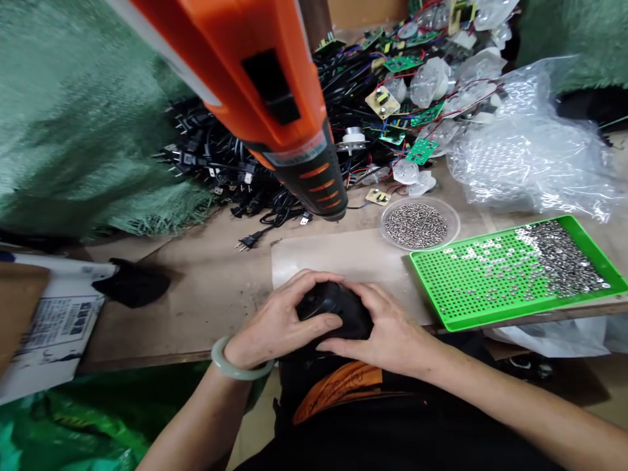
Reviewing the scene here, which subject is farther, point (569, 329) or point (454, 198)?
point (569, 329)

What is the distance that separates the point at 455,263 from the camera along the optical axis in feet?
0.953

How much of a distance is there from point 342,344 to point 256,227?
0.969ft

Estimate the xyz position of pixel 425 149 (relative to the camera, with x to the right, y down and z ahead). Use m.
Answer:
(0.158, -0.162, 0.273)

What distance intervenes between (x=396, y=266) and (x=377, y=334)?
0.461 ft

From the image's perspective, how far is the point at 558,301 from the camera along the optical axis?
240mm

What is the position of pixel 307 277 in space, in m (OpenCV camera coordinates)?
(-0.006, 0.066, 0.252)

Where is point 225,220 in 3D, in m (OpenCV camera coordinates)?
(-0.169, -0.038, 0.440)

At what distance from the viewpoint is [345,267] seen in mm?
342

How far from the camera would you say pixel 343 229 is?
1.202ft

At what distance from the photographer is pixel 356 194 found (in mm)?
376

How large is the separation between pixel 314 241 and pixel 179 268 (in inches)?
10.70

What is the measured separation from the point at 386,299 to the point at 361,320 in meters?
0.044

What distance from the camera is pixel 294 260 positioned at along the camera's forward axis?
1.229 ft

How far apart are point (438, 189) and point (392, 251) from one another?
17.3 cm

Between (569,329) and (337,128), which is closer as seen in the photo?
(337,128)

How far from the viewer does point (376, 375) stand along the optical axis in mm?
308

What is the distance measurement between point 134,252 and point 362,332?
48.3 cm

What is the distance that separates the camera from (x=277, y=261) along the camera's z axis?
0.384 m

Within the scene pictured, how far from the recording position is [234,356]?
0.231 m
